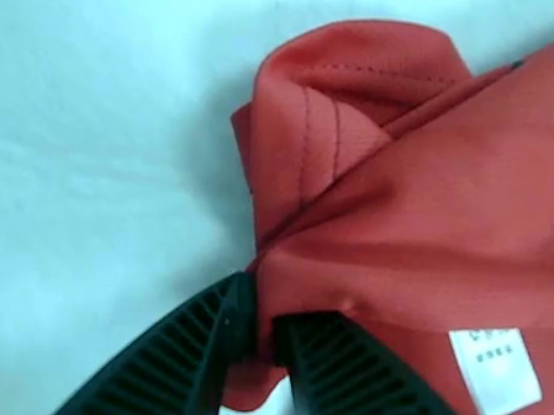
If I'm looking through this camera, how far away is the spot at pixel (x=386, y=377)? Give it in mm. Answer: Roughly 97 millimetres
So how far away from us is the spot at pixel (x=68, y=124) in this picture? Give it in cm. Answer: Roughly 14 centimetres
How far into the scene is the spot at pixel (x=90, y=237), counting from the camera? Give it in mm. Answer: Roughly 147 millimetres
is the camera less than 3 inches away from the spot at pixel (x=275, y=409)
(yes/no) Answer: No
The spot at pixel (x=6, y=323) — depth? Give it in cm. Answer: Roughly 15 centimetres
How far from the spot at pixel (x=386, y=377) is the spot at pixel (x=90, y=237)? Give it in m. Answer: Roughly 0.09 metres
